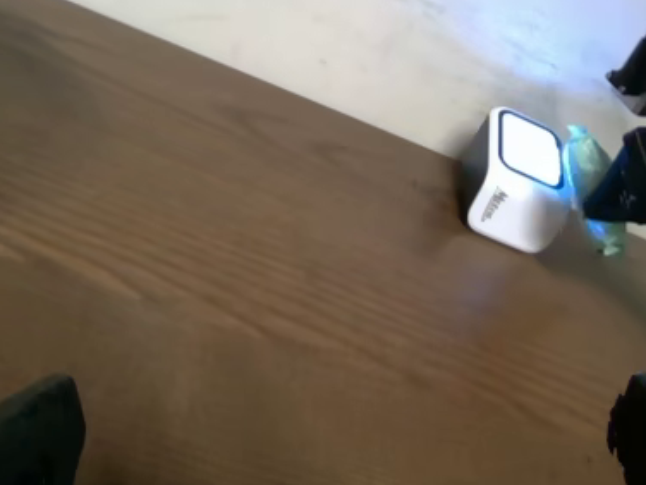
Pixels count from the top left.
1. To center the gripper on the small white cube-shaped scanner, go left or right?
right
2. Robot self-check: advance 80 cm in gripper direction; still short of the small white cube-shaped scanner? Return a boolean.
false
